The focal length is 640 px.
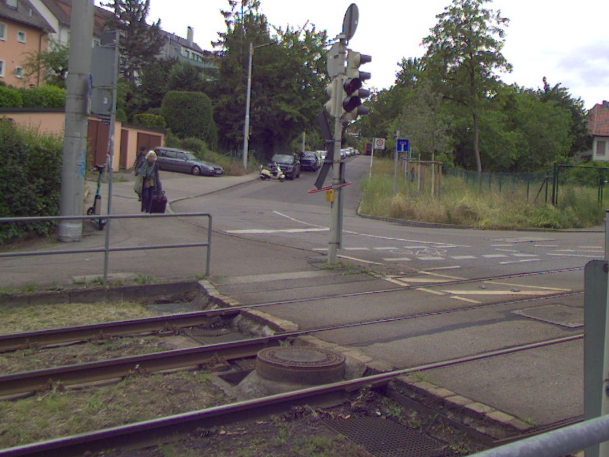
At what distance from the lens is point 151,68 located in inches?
2106

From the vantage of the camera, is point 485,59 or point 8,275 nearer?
point 8,275

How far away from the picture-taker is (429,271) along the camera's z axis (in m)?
9.83

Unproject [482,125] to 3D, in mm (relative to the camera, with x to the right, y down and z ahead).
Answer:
(19376, -10841, 69926)

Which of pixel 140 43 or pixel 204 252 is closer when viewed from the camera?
pixel 204 252

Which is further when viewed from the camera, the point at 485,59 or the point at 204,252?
the point at 485,59

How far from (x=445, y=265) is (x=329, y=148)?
103 inches

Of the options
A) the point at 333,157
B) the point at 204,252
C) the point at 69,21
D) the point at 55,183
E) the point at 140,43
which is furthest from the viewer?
the point at 140,43

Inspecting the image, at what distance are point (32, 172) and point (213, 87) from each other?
42.9 metres

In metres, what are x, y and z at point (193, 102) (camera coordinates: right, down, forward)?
(-7.86, -8.50, 44.64)

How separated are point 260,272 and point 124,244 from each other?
2.85m

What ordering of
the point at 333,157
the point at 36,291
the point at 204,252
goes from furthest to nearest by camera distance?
the point at 333,157 > the point at 204,252 > the point at 36,291

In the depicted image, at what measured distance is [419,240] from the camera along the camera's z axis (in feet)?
42.7

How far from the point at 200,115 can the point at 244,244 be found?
1382 inches

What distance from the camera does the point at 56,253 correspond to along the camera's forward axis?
10.1m

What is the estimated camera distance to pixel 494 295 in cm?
802

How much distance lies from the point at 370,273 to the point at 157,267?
311 cm

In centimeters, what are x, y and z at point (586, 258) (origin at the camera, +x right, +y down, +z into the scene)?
(108, 11, 250)

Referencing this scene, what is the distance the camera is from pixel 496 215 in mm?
18568

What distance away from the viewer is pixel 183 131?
148 feet

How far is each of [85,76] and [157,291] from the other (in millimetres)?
4944

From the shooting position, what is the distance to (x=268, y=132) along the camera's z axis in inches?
2198

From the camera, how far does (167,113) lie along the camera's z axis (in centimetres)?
4475
